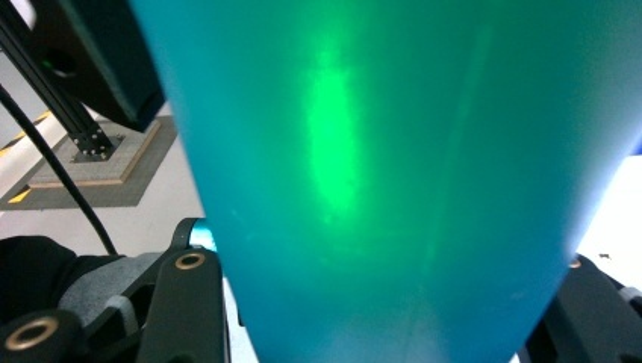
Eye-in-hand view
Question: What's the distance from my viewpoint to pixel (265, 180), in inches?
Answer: 1.9in

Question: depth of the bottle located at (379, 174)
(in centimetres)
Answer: 4.4cm

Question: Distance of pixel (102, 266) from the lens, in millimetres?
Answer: 303mm

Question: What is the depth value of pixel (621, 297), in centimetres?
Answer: 7.0cm

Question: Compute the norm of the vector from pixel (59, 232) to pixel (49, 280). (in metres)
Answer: 1.076m

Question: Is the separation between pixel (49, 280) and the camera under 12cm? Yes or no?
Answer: No

